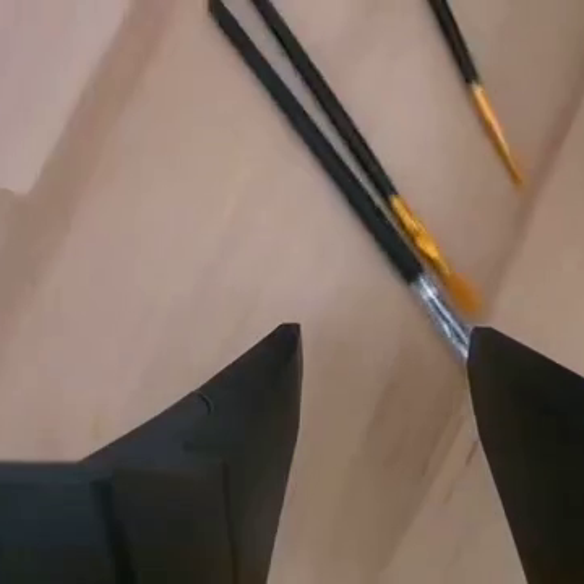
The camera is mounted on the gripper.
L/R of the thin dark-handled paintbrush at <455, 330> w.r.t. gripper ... right
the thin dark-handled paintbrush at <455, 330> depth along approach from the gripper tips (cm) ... 5
